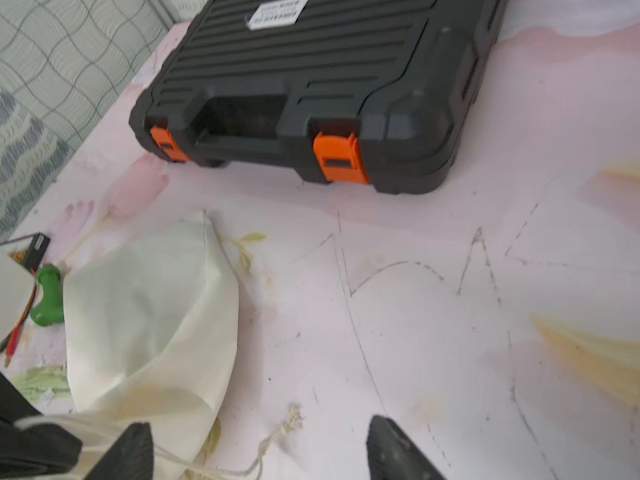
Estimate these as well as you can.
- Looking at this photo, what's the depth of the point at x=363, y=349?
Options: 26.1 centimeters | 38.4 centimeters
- 26.1 centimeters
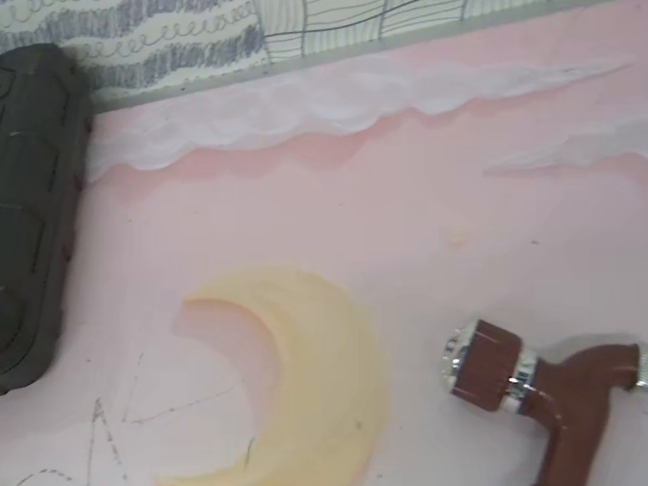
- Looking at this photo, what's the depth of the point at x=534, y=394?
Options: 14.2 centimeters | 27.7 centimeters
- 27.7 centimeters
